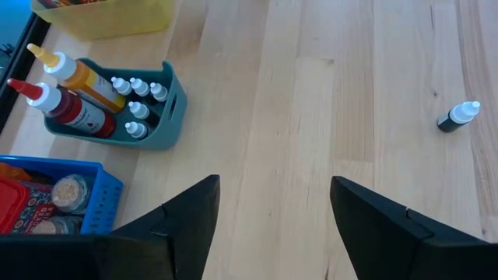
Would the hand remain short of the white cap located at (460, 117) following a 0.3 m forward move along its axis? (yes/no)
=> No
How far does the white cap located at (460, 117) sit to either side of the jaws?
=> 189 mm right
